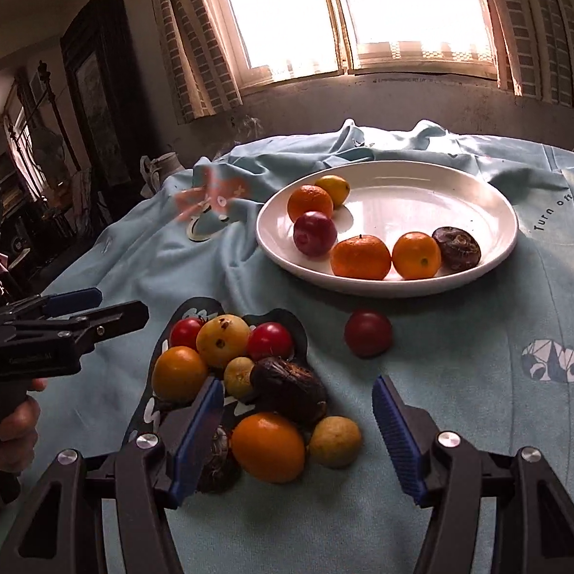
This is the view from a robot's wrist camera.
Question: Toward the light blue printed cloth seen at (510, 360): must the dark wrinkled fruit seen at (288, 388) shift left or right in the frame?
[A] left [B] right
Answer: [B] right

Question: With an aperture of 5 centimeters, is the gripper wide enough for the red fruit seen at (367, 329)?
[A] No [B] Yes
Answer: [B] Yes

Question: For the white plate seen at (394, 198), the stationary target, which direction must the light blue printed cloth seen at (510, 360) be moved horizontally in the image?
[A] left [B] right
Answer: [A] left

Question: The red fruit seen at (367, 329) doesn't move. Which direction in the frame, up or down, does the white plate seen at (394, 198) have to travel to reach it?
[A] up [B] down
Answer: [B] down

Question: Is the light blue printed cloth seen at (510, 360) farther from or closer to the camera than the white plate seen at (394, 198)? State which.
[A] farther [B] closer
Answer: [B] closer

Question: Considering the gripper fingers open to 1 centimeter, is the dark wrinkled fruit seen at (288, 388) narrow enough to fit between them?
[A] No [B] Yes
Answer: [A] No

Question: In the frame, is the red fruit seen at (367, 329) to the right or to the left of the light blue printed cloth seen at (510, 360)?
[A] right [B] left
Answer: [B] left

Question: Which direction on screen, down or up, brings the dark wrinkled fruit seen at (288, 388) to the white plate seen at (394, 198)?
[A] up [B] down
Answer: [A] up

